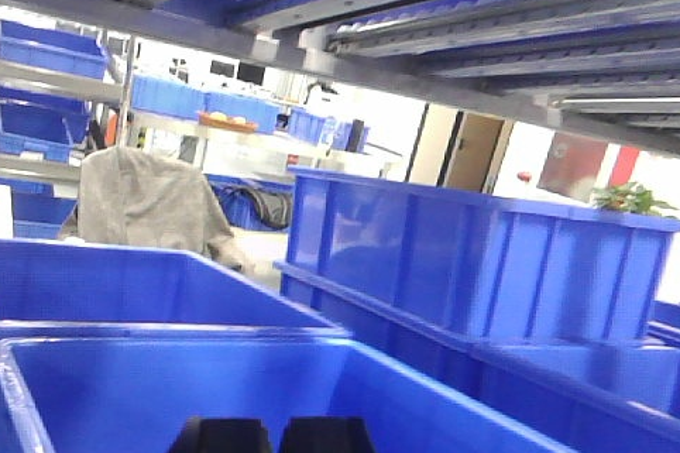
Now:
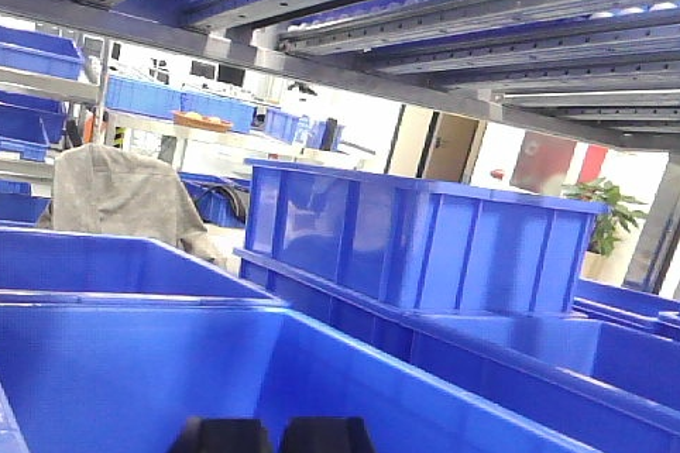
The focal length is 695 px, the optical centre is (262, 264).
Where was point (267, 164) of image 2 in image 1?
[311, 173]
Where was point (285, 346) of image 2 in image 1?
[350, 383]
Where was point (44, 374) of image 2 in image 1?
[89, 416]
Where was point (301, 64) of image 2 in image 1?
[351, 66]
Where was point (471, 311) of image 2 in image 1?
[544, 339]
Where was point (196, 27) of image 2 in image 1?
[244, 28]
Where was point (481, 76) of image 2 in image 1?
[546, 81]
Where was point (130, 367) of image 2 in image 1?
[181, 406]
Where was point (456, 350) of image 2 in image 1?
[539, 389]
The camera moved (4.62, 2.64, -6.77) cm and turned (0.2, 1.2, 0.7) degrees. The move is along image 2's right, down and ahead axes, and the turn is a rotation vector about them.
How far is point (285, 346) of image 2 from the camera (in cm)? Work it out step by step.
In image 1: (350, 383)
Lens distortion: small
With the camera's turn undone = (350, 383) rotated by (-0.2, -1.2, -0.7) degrees = (337, 384)
Disparity in x = 337 - 285 = 52 px
Pixels from centre = 337 - 262 = 75 px
Depth = (focal length · move right - pixels from centre · move ahead) / disparity = (695 · 4.62 - 75 · (-6.77)) / 52 = (3210.9 - (-507.75)) / 52 = 3718.65 / 52 = 71.5 cm
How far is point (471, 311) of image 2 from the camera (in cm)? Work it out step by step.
In image 1: (544, 339)
Lens distortion: small
With the camera's turn undone = (544, 339) rotated by (-0.2, -1.2, -0.7) degrees = (528, 337)
Disparity in x = 528 - 471 = 57 px
Pixels from centre = 528 - 262 = 266 px
Depth = (focal length · move right - pixels from centre · move ahead) / disparity = (695 · 4.62 - 266 · (-6.77)) / 57 = (3210.9 - (-1800.82)) / 57 = 5011.72 / 57 = 87.9 cm
